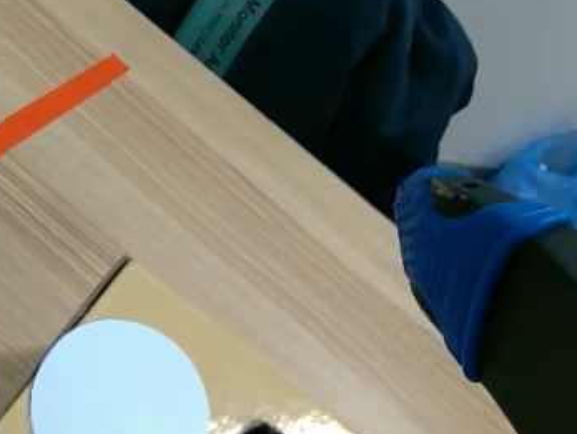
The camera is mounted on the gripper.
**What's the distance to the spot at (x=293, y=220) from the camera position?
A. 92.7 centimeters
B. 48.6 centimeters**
B

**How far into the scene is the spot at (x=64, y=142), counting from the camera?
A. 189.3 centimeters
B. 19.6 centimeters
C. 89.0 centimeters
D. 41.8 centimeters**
D

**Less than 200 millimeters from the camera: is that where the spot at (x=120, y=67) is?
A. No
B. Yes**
A

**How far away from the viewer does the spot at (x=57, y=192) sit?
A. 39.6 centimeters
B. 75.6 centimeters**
A

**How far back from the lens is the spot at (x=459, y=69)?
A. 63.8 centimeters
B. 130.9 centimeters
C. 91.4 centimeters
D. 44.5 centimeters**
A

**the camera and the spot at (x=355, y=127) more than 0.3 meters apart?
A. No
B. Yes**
B

